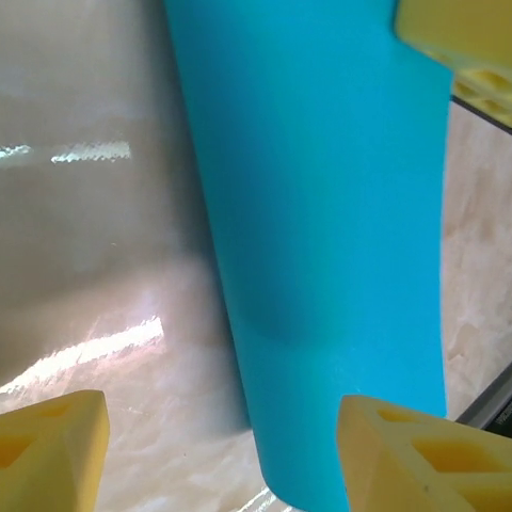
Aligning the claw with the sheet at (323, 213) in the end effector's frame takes 25 mm right and 35 mm up.
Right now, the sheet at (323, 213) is 54 mm from the gripper tips.
